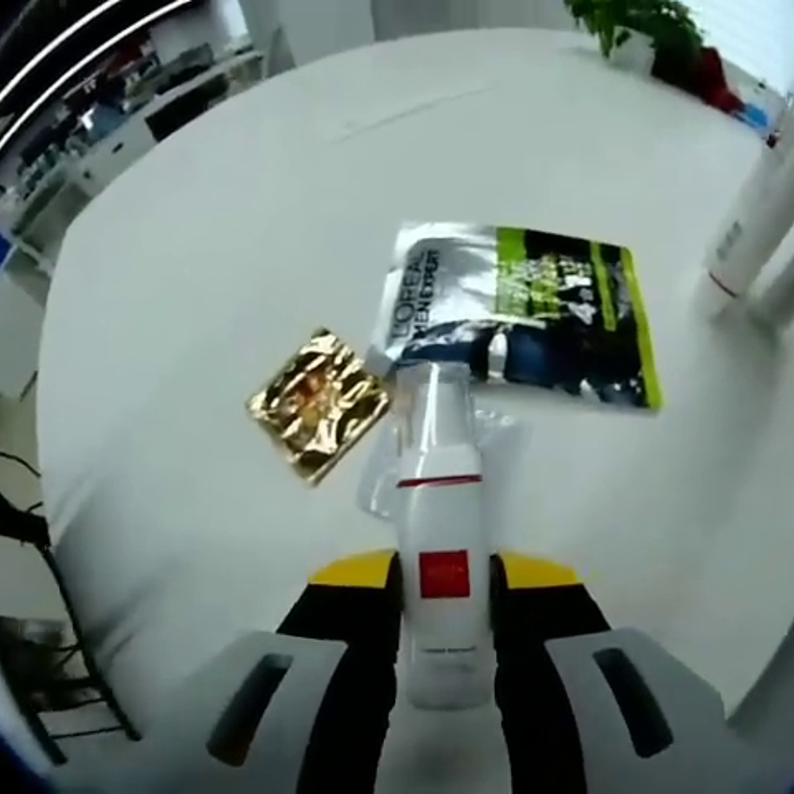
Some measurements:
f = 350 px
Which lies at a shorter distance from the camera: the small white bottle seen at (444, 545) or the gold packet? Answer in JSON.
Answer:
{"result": "small white bottle"}
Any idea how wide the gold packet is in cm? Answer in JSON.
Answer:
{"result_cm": 6.3}
